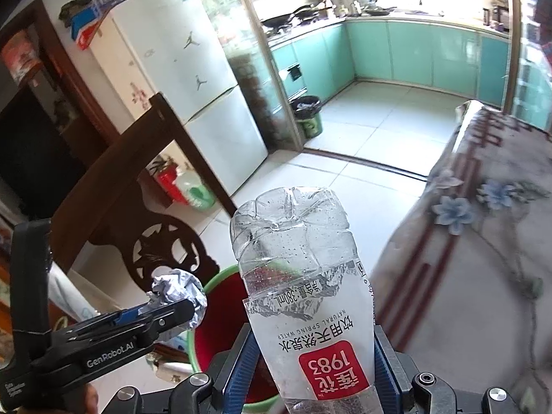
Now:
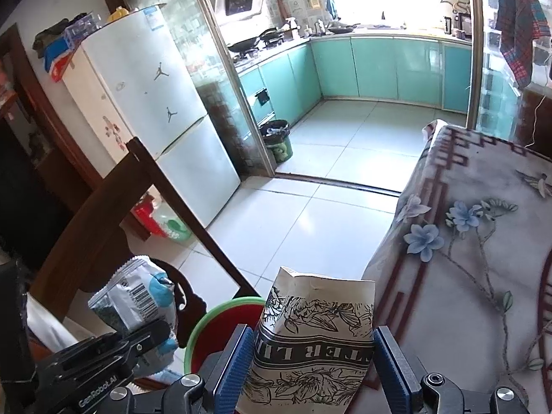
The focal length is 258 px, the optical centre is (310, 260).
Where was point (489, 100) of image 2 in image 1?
[525, 91]
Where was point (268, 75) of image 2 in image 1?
[301, 51]
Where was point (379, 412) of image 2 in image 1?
hidden
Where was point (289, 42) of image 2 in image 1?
[324, 20]
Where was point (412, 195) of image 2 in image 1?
[444, 168]
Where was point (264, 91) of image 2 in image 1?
[296, 67]
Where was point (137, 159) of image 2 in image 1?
[160, 116]
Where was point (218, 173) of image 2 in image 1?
[245, 143]
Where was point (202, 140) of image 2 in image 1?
[231, 109]
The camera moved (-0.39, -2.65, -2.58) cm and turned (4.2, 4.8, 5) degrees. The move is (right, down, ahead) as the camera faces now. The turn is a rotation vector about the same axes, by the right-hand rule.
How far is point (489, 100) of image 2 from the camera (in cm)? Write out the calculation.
Same point in image 1: (525, 91)
Lens distortion: too large to triangulate
Depth by eye ≈ 70.1 cm
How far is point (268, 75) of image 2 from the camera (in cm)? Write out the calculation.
Same point in image 1: (301, 51)
Lens distortion: too large to triangulate
Depth by eye ≈ 162.8 cm
